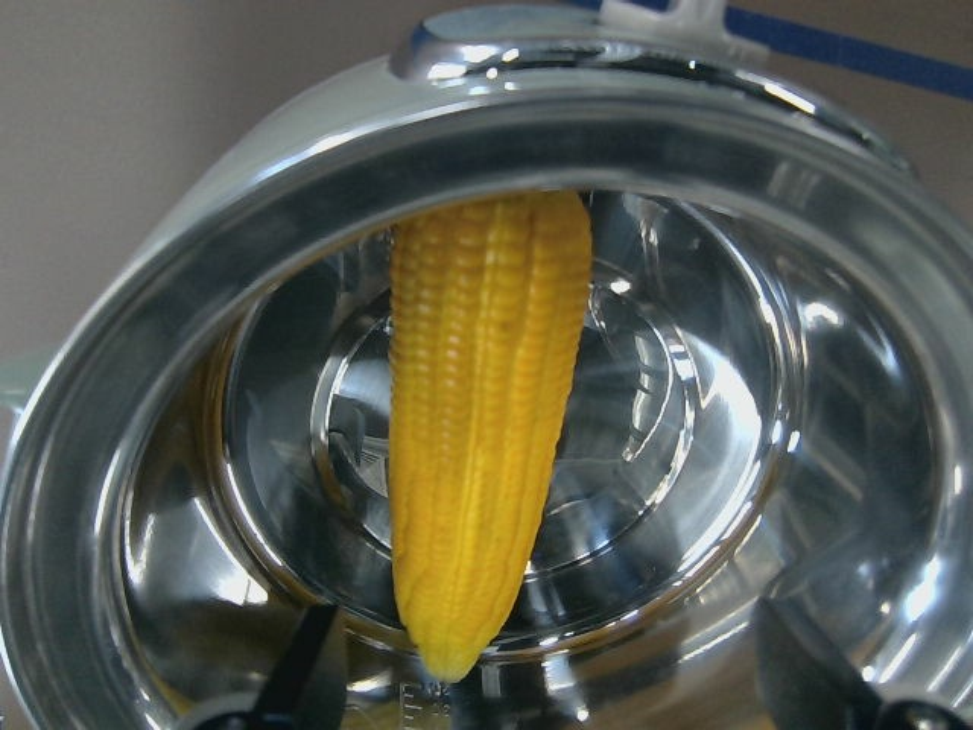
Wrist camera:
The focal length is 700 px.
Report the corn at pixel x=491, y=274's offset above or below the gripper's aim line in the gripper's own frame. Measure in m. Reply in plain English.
The up/down offset of the corn at pixel x=491, y=274 from the tool axis, in the tool frame, is 0.078 metres up.
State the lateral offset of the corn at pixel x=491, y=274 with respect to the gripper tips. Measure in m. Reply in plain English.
Measured left/right from the fingertips, the corn sits 0.012 metres left.
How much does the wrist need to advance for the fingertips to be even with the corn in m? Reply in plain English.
The remaining forward travel before the fingers are even with the corn is 0.006 metres.
